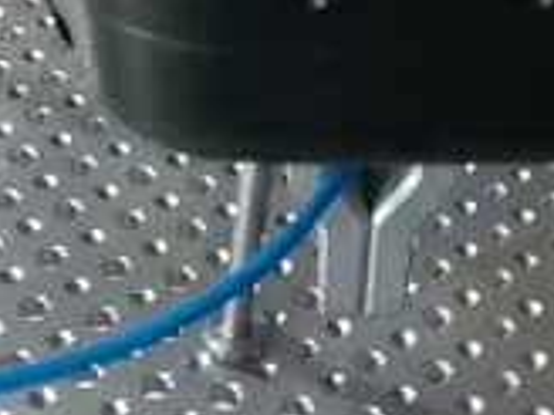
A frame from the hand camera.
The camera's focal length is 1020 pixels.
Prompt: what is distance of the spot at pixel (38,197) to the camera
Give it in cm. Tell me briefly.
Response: The distance from the camera to the spot at pixel (38,197) is 33 cm.

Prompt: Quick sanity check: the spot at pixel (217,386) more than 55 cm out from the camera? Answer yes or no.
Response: No.

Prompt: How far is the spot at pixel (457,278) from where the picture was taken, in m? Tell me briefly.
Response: From the lens, the spot at pixel (457,278) is about 0.33 m away.

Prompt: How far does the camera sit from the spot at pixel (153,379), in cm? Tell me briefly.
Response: The distance from the camera to the spot at pixel (153,379) is 29 cm.

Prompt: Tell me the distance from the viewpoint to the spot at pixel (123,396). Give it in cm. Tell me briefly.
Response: Along the camera's viewing axis, the spot at pixel (123,396) is 28 cm out.

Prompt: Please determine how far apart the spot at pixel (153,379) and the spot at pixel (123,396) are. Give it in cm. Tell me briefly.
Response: Between the spot at pixel (153,379) and the spot at pixel (123,396), the distance is 1 cm.

